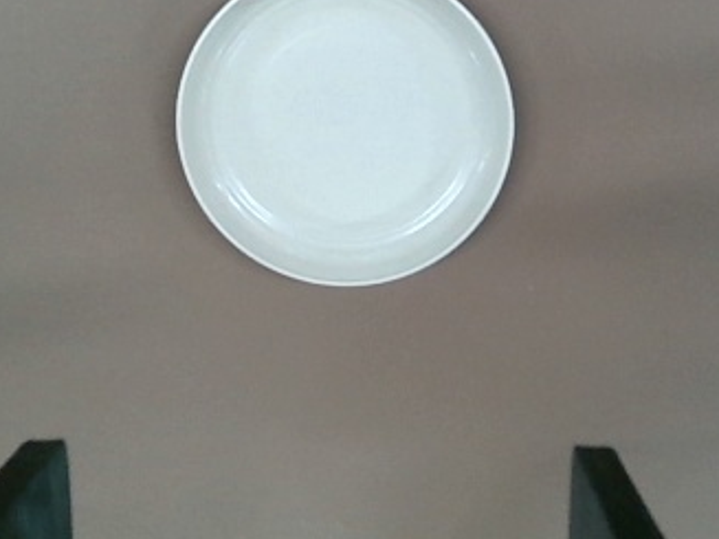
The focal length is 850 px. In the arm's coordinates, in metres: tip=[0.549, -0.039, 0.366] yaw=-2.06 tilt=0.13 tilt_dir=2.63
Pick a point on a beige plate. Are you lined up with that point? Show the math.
Beige plate: pixel (344, 122)
Spot straight below the gripper: (361, 109)
Gap right in the image ≈ -0.011 m
Gap up in the image ≈ -0.008 m
Image right, in the arm's axes = (cos(yaw), sin(yaw)) = (cos(-2.06), sin(-2.06)) = (-0.470, -0.883)
Image up, in the arm's axes = (-sin(yaw), cos(yaw)) = (0.883, -0.470)
Move = gap right × image right + gap up × image up = -0.011 × (-0.470, -0.883) + (-0.008) × (0.883, -0.470) = (-0.002, 0.013) m
Target = tip + move = (0.549, -0.039) + (-0.002, 0.013) = (0.547, -0.026) m
Distance to move = √((-0.002)² + 0.013²) = 0.013 m
Lined up (within 0.02 m)? 0.013 < 0.02, so yes
